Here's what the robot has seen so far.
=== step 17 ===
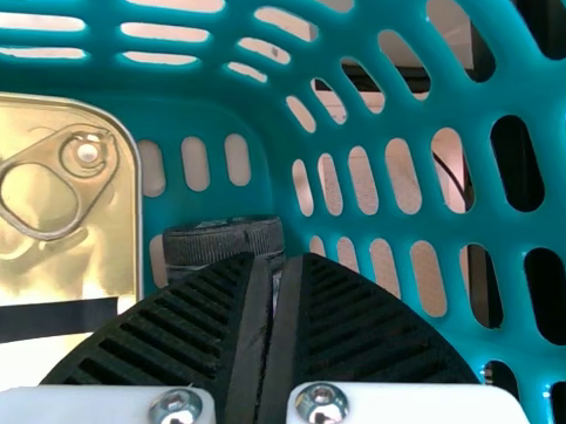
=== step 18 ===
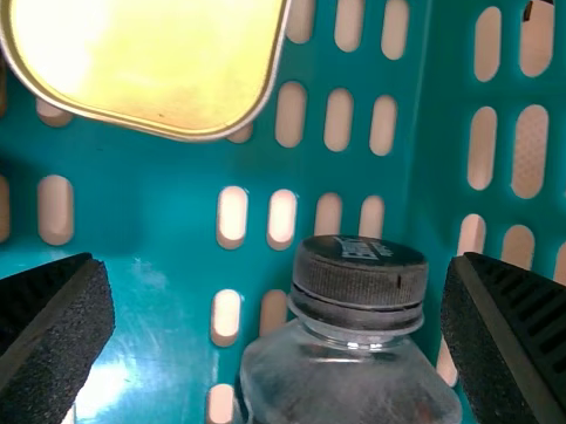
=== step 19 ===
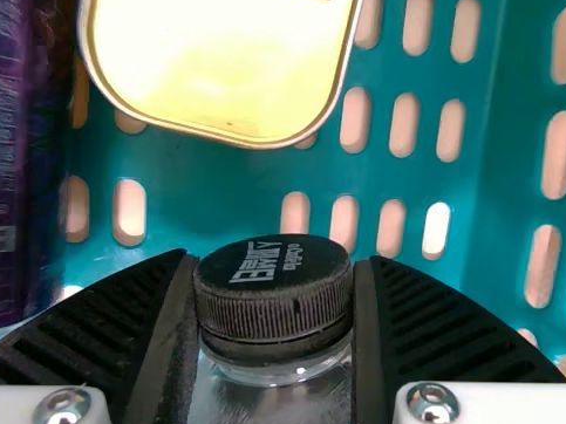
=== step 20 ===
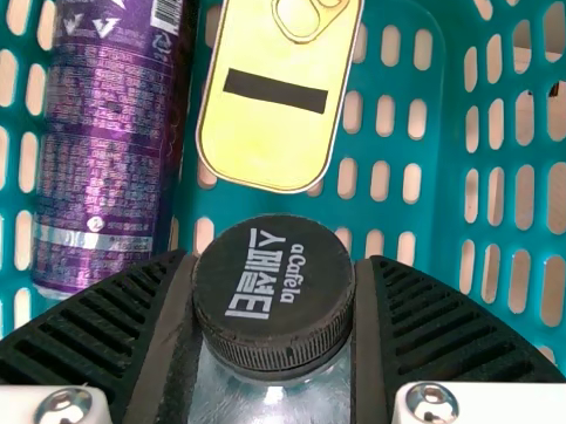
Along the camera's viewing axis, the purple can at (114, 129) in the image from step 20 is 17.2 cm out.
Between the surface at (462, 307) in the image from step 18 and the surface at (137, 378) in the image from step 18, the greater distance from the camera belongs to the surface at (137, 378) in the image from step 18.
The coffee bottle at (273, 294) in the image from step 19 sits 10.2 cm from the camera.
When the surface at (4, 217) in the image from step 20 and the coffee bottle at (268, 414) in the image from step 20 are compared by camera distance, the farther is the surface at (4, 217) in the image from step 20.
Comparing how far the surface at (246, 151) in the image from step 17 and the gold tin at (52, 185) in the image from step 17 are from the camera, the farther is the surface at (246, 151) in the image from step 17.
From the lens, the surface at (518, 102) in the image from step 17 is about 9.3 cm away.
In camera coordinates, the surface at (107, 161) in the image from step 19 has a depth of 14.9 cm.
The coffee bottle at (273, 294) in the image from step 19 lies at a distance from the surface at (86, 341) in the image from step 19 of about 3.8 cm.
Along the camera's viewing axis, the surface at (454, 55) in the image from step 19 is 16.6 cm out.
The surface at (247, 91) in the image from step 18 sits 10.3 cm from the camera.
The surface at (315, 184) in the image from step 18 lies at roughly 16.6 cm from the camera.
